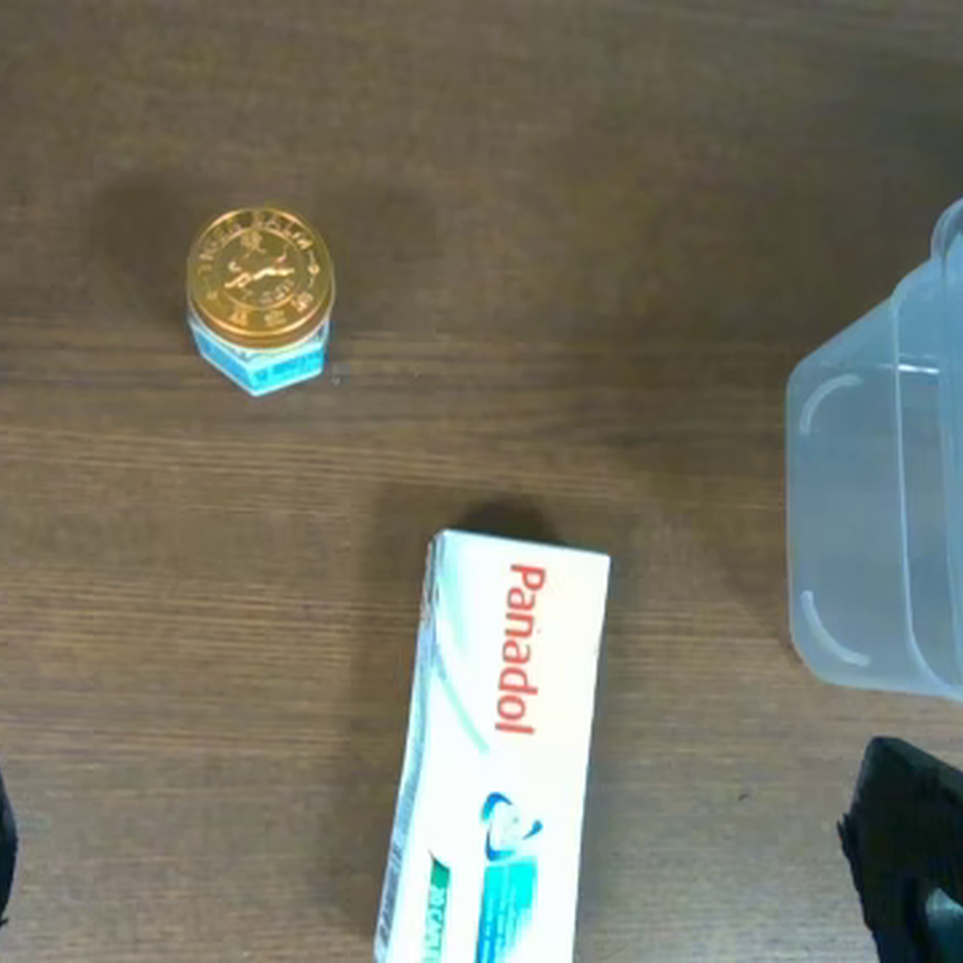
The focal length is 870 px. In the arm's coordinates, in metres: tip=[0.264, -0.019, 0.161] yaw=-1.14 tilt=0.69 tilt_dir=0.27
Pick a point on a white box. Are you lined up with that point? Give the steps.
White box: pixel (480, 886)
Spot straight below the gripper: (362, 720)
Gap right in the image ~ 0.030 m
Gap up in the image ~ -0.042 m
Image right, in the arm's axes = (cos(yaw), sin(yaw)) = (cos(-1.14), sin(-1.14)) = (0.418, -0.909)
Image up, in the arm's axes = (-sin(yaw), cos(yaw)) = (0.909, 0.418)
Move = gap right * image right + gap up * image up = 0.030 * (0.418, -0.909) + (-0.042) * (0.909, 0.418) = (-0.026, -0.045) m
Goal = tip + move = (0.264, -0.019) + (-0.026, -0.045) = (0.238, -0.064) m
Distance to move = sqrt((-0.026)**2 + (-0.045)**2) = 0.052 m
Lined up (within 0.02 m)? 0.052 >= 0.02, so no
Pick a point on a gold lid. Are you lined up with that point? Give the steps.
Gold lid: pixel (260, 268)
Spot straight below the gripper: (362, 720)
Gap right in the image ~ -0.033 m
Gap up in the image ~ 0.121 m
Image right, in the arm's axes = (cos(yaw), sin(yaw)) = (cos(-1.14), sin(-1.14)) = (0.418, -0.909)
Image up, in the arm's axes = (-sin(yaw), cos(yaw)) = (0.909, 0.418)
Move = gap right * image right + gap up * image up = -0.033 * (0.418, -0.909) + 0.121 * (0.909, 0.418) = (0.096, 0.081) m
Goal = tip + move = (0.264, -0.019) + (0.096, 0.081) = (0.360, 0.062) m
Distance to move = sqrt(0.096**2 + 0.081**2) = 0.126 m
Lined up (within 0.02 m)? 0.126 >= 0.02, so no
